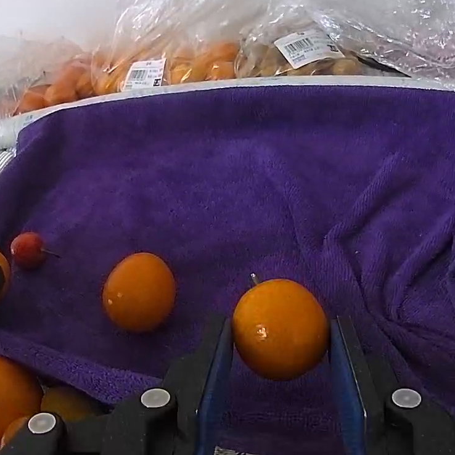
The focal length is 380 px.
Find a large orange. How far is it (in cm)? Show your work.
Pixel: (278, 320)
Endpoints: (253, 287), (305, 371)
Size in pixels = √((305 - 253)² + (371 - 287)²) = 99 px
Actual size ≈ 3.1 cm
Depth = focal length × actual size / size in pixels = 380 × 3.1 / 99 = 11.9 cm
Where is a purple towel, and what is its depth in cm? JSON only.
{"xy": [367, 195], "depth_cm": 19.7}
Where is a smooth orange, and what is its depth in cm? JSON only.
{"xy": [141, 290], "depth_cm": 14.8}
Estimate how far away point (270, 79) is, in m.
0.264
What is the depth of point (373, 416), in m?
0.071
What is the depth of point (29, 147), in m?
0.250
